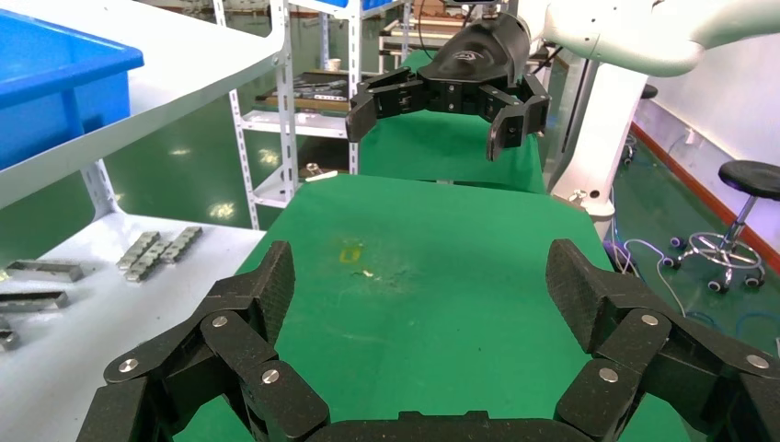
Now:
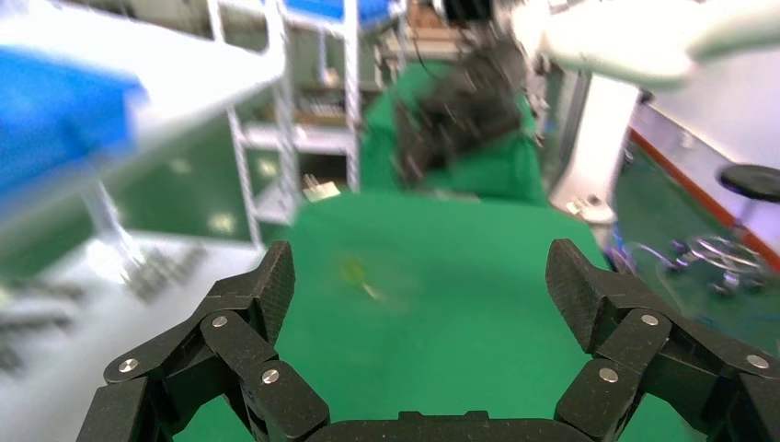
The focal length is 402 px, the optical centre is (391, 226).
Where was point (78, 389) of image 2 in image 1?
[73, 366]
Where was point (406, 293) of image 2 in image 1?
[403, 277]
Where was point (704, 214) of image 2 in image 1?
[705, 211]
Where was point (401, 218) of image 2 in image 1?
[401, 204]
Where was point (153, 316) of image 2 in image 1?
[149, 296]
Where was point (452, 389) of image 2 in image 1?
[447, 373]
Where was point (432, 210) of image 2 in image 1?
[432, 197]
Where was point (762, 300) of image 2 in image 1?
[761, 298]
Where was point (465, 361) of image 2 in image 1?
[462, 345]
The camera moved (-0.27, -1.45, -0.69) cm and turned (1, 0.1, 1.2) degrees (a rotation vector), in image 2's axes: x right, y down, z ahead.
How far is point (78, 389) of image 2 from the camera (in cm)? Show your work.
Match in image 1: (73, 366)
Lens distortion: small
Without the rotation = (73, 366) rotated by (-1, -0.1, -1.2) degrees = (73, 381)
Parallax in y = 381 - 389 = -8 px, too small to triangulate
Depth by eye ≈ 61.7 cm
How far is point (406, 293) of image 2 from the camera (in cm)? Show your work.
Match in image 1: (403, 277)
Lens distortion: small
Without the rotation = (403, 277) rotated by (-1, -0.1, -1.2) degrees = (403, 284)
Parallax in y = 284 - 293 = -9 px, too small to triangulate
Depth by eye ≈ 63.1 cm
